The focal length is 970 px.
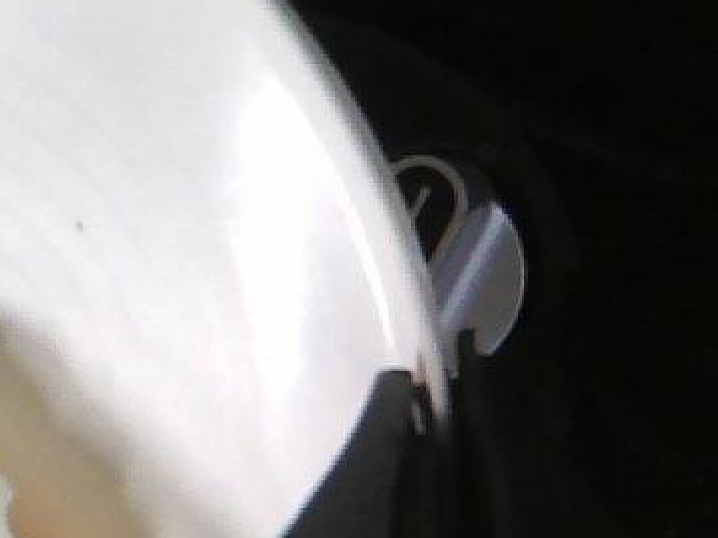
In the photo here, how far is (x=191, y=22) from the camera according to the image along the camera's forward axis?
0.124 m

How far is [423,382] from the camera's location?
0.358 ft

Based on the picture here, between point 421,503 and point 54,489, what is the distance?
0.081m

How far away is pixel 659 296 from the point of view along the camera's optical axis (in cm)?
18.3

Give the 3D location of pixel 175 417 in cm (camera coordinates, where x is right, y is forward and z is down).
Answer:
(-2.5, 14.0, 2.0)

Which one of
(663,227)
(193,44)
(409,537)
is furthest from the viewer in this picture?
(663,227)

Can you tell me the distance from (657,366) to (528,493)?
107mm

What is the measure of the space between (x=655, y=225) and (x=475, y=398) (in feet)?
0.305

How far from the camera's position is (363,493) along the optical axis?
8.7cm

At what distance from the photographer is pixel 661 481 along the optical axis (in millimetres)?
185

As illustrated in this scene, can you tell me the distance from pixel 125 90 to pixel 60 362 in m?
0.042

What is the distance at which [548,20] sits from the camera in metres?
0.185

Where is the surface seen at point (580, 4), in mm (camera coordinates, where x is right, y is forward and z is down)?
(43, 183, -51)

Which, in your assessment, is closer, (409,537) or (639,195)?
(409,537)

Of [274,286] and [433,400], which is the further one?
[274,286]

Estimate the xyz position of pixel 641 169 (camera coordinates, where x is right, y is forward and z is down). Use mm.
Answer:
(54, 182, -19)

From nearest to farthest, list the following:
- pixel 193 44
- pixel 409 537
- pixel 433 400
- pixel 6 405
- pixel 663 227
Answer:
1. pixel 409 537
2. pixel 433 400
3. pixel 193 44
4. pixel 6 405
5. pixel 663 227

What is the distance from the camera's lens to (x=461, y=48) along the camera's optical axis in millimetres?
190

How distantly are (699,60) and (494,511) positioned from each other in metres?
0.124

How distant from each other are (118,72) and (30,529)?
6.8 centimetres

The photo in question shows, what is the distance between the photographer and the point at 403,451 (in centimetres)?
9.3

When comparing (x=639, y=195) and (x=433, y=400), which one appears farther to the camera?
(x=639, y=195)

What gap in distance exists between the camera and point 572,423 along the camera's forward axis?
7.46 inches
